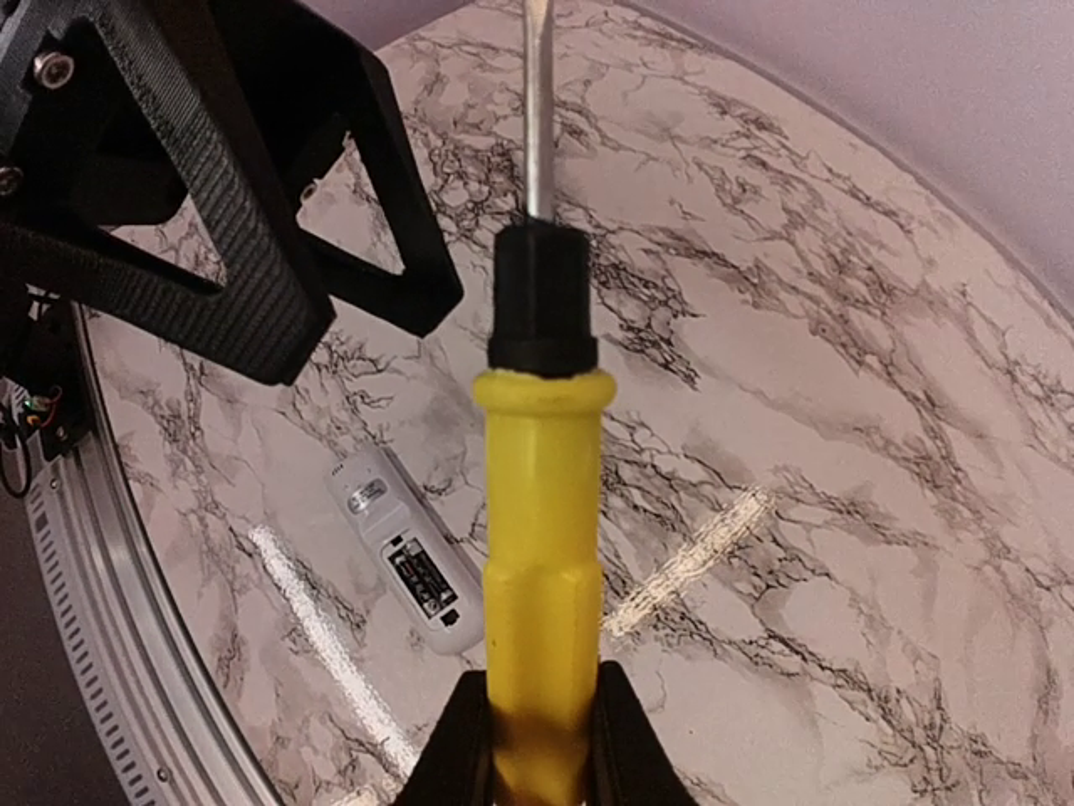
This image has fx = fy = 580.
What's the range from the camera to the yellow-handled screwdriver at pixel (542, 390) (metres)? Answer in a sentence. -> The yellow-handled screwdriver at pixel (542, 390) sits 0.069 m from the camera.
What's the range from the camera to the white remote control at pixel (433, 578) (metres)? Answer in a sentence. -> The white remote control at pixel (433, 578) sits 0.322 m from the camera.
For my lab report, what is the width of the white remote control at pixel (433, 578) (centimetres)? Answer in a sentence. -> Measured across, the white remote control at pixel (433, 578) comes to 4.8 cm.
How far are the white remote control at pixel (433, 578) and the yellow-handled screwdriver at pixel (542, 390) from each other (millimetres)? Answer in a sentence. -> Measured point to point, the white remote control at pixel (433, 578) and the yellow-handled screwdriver at pixel (542, 390) are 278 mm apart.
